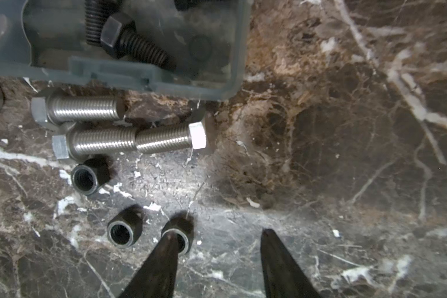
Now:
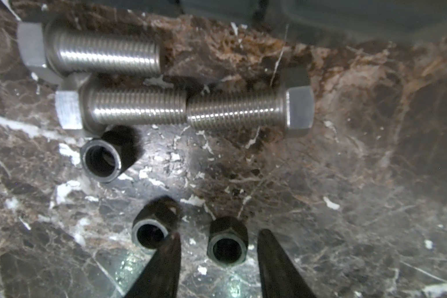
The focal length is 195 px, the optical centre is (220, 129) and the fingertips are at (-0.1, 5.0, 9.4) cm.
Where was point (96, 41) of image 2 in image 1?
[77, 102]
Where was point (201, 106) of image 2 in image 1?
[144, 138]
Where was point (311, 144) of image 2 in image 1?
[230, 158]
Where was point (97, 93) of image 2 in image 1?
[79, 134]
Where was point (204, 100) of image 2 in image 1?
[145, 134]
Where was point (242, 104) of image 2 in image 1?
[168, 135]
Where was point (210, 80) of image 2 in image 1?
[155, 119]
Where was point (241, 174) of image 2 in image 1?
[184, 184]
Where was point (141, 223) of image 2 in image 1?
[113, 224]
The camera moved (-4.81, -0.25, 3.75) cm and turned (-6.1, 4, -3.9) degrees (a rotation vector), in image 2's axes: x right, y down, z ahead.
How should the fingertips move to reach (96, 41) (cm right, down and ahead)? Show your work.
Match in image 1: (77, 102)
Lens distortion: small
Corrected for the turn = (77, 102) rotated by (6.1, -4, 3.9) degrees = (54, 67)
Disparity in x = 54 - 96 = -42 px
Pixels from centre = 54 - 220 = -166 px
Depth = (focal length * move right - pixels from centre * move ahead) / disparity = (195 * (-4.81) - (-166) * 3.75) / (-42) = (-937.95 - (-622.5)) / (-42) = -315.45 / (-42) = 7.5 cm
Right of the camera ~ -4.8 cm
Down from the camera ~ -3.2 cm
Offset = (right, down, depth) - fingertips = (-4.8, -3.2, 7.5) - (-0.1, 5.0, 9.4) = (-4.7, -8.2, -1.9) cm
Would the fingertips close on that exact spot? no
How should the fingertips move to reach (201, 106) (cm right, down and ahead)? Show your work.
Match in image 1: (144, 138)
Lens distortion: small
Corrected for the turn = (144, 138) rotated by (6.1, -4, 3.9) degrees = (128, 111)
Disparity in x = 128 - 201 = -73 px
Pixels from centre = 128 - 220 = -92 px
Depth = (focal length * move right - pixels from centre * move ahead) / disparity = (195 * (-4.81) - (-92) * 3.75) / (-73) = (-937.95 - (-345)) / (-73) = -592.95 / (-73) = 8.1 cm
Right of the camera = (x - centre x) * depth / focal length = (201 - 220) * 8.1 / 195 = -0.8 cm
Down from the camera = (y - centre y) * depth / focal length = (106 - 129) * 8.1 / 195 = -1.0 cm
Offset = (right, down, depth) - fingertips = (-0.8, -1.0, 8.1) - (-0.1, 5.0, 9.4) = (-0.7, -6.0, -1.3) cm
Would the fingertips close on that exact spot? no
